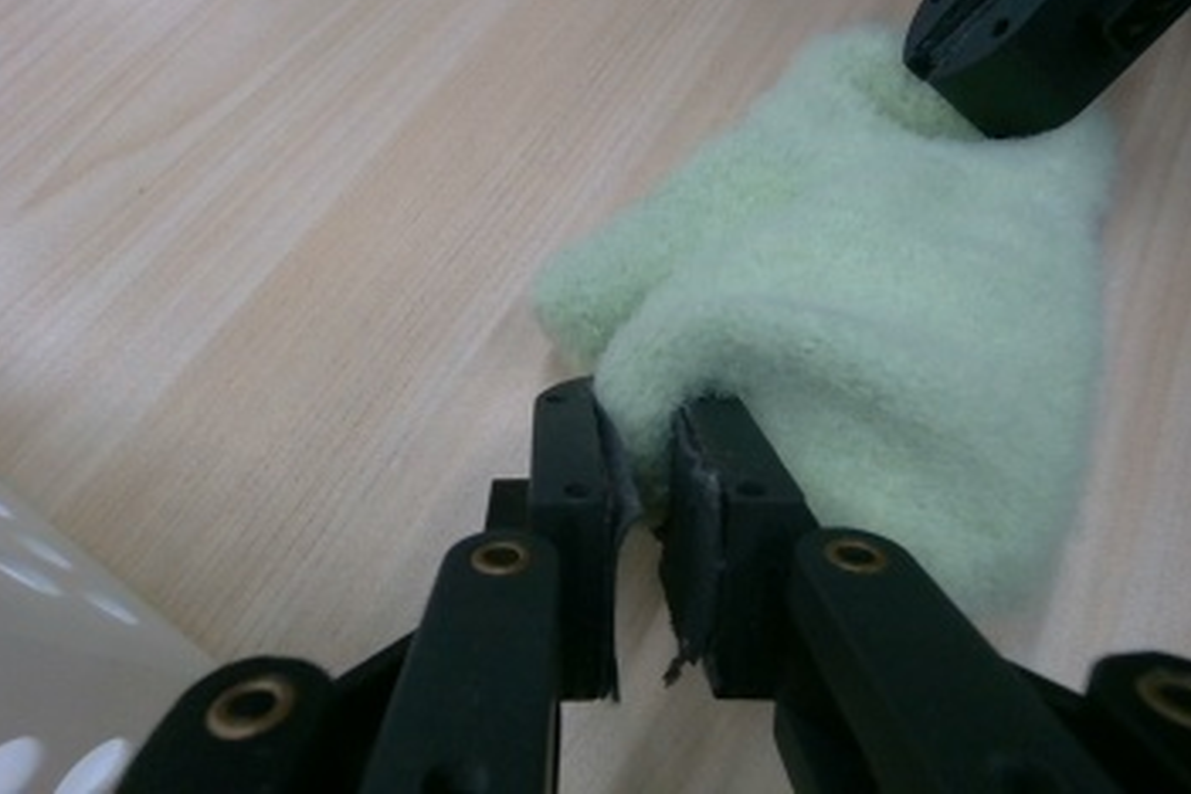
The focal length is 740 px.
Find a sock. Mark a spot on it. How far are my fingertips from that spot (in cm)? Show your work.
Where the fingertips would meet: at (636, 436), depth ≈ 11.4 cm
Sock: at (853, 320), depth ≈ 8.3 cm
Forward = object depth − fingertip depth = 8.3 − 11.4 = -3.1 cm
Right of the fingertips ≈ 2.2 cm
Down from the fingertips ≈ -1.5 cm
Total distance = √(forward² + right² + down²) = √((-3.1)² + 2.2² + (-1.5)²) = 4.1 cm
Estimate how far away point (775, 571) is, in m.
0.070
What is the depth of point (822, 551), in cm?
6.5
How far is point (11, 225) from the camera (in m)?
0.168
